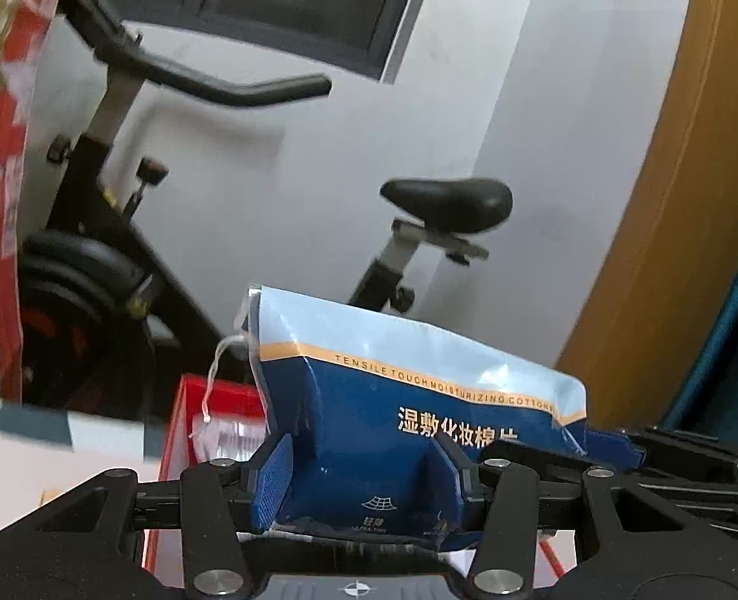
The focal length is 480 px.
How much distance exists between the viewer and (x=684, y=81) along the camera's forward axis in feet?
1.81

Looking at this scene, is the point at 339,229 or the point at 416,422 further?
the point at 339,229

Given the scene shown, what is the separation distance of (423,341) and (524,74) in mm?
1059

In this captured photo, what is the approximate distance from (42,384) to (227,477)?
0.92 meters

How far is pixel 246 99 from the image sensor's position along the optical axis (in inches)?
20.42

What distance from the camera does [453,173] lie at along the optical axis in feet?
3.77

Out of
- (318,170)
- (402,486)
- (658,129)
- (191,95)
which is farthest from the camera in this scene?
(318,170)

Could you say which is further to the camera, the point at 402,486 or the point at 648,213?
the point at 648,213

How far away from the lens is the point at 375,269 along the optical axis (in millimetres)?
894

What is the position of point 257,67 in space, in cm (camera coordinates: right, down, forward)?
(-24.2, -52.0, 94.6)

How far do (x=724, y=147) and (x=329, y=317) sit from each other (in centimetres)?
77.4

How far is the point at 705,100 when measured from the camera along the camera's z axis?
54.0cm

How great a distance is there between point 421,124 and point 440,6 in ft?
1.00

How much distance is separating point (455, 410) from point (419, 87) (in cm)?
105.0

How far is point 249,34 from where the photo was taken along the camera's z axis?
1.01 meters

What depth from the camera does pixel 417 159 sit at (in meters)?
1.11

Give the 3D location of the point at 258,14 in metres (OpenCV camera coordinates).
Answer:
(-0.269, -0.715, 1.007)

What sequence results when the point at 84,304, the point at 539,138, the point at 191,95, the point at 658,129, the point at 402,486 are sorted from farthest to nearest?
the point at 539,138
the point at 84,304
the point at 658,129
the point at 191,95
the point at 402,486

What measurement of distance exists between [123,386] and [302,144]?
0.65 meters

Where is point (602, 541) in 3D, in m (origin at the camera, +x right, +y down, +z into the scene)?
(0.038, 0.038, 0.062)

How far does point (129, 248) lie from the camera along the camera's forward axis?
75.3cm

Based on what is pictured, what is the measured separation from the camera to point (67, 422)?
0.44 meters

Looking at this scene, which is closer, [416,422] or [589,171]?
[416,422]
